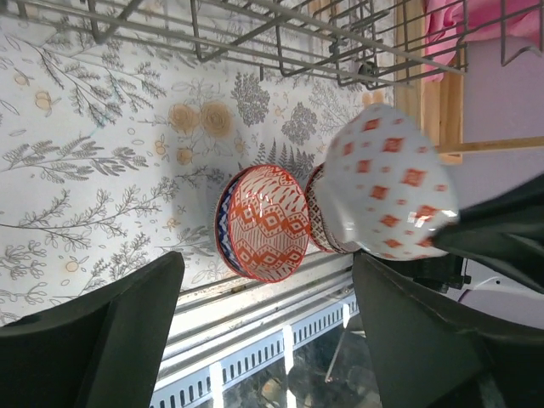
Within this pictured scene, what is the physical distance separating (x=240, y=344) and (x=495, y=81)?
30.67 inches

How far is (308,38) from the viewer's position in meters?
0.465

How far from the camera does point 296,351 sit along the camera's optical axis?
1.546ft

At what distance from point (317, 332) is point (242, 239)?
234 millimetres

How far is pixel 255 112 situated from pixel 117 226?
0.208 meters

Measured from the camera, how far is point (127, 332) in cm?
8.4

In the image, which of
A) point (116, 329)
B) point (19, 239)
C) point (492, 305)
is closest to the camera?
point (116, 329)

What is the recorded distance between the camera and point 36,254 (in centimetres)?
25.8

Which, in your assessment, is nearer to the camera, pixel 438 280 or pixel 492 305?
pixel 438 280

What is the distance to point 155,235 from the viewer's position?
1.063 feet

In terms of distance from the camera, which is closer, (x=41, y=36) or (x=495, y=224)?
(x=495, y=224)

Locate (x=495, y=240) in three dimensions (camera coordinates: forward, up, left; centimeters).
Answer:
(19.0, -1.8, -12.8)

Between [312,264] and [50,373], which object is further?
[312,264]

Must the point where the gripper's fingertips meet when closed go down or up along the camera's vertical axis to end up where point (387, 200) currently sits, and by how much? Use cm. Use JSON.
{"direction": "up", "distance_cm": 2.4}

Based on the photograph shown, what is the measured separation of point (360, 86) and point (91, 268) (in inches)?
19.18

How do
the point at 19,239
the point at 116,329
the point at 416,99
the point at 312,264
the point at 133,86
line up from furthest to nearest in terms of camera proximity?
the point at 416,99
the point at 312,264
the point at 133,86
the point at 19,239
the point at 116,329

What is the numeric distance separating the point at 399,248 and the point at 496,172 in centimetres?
70.9

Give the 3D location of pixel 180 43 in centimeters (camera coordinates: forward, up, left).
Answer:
(33.3, 16.8, 9.6)

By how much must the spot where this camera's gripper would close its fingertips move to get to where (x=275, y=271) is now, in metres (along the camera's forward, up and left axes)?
(0.194, -0.047, -0.005)

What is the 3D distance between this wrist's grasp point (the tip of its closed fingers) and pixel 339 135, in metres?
0.114

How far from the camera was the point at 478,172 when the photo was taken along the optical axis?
2.571 ft

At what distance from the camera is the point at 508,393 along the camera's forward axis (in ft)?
0.168

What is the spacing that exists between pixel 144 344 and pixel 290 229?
0.285 meters

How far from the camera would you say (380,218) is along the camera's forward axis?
20.2 centimetres

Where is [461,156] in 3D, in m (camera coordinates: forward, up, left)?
(0.767, 0.122, -0.438)

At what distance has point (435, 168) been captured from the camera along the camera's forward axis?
0.187 metres

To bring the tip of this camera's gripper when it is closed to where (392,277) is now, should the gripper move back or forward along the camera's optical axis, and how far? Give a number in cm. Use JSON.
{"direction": "back", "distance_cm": 4.2}
